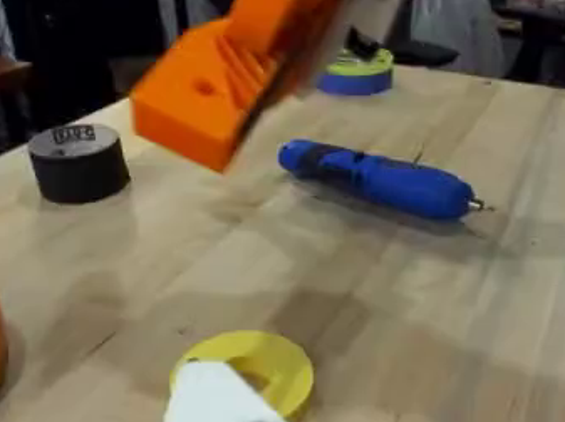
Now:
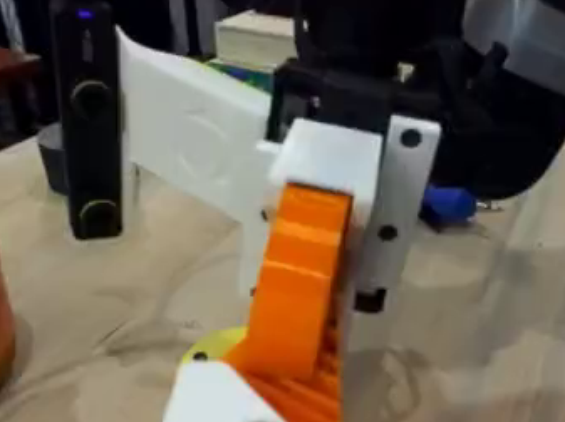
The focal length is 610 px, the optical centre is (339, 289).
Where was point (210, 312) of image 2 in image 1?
[203, 318]
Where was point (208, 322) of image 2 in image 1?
[201, 327]
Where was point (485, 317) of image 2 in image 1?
[479, 317]
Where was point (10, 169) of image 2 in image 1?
[0, 178]
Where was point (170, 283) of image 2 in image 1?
[163, 290]
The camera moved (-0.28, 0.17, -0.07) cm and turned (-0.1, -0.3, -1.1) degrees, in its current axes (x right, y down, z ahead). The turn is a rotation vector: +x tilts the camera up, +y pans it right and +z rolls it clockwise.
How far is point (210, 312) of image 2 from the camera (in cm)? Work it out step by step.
Same point in image 1: (203, 318)
Lens distortion: small
Without the rotation = (203, 318) rotated by (0.1, 0.3, 1.1) degrees = (206, 314)
Disparity in x = 206 - 210 = -4 px, too small to triangulate
Depth ≈ 45.5 cm
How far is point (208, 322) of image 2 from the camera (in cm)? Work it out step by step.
Same point in image 1: (201, 327)
Lens distortion: small
Without the rotation = (201, 327) rotated by (0.1, 0.3, 1.1) degrees = (204, 323)
Disparity in x = 204 - 208 = -4 px, too small to triangulate
Depth ≈ 44.4 cm
